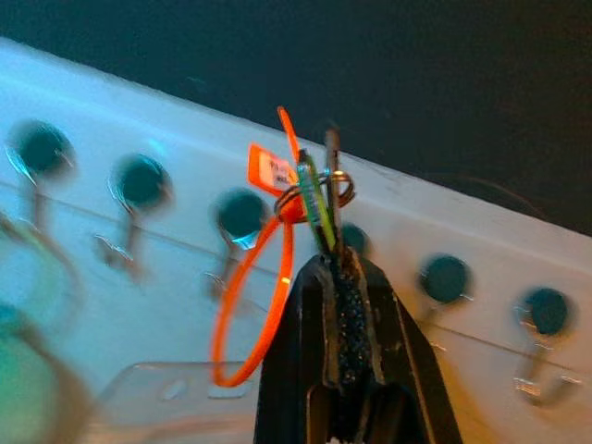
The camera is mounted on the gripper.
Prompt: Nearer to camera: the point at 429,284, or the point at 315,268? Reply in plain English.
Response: Measured from the camera, the closer of the point at 429,284 and the point at 315,268 is the point at 315,268.

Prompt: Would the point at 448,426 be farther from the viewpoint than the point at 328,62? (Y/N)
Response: N

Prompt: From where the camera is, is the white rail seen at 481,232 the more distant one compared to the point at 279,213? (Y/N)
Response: Y

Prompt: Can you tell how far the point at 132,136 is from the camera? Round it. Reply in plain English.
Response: The point at 132,136 has a depth from the camera of 16 centimeters.

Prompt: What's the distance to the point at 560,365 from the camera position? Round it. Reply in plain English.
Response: The camera is separated from the point at 560,365 by 16 centimeters.

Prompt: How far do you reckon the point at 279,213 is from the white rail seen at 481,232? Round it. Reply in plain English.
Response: The distance separating the point at 279,213 and the white rail seen at 481,232 is roughly 10 centimeters.

